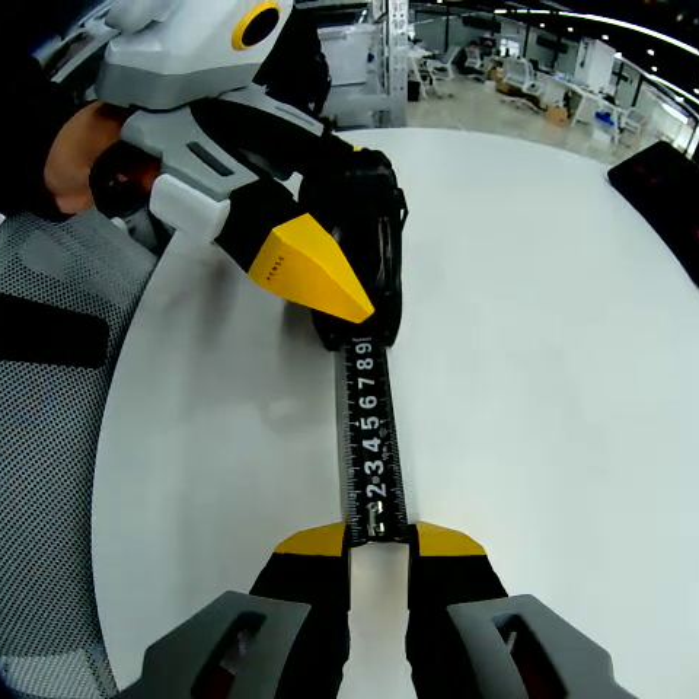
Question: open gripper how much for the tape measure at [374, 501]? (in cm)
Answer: 2.2 cm

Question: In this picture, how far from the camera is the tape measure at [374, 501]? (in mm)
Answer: 111 mm

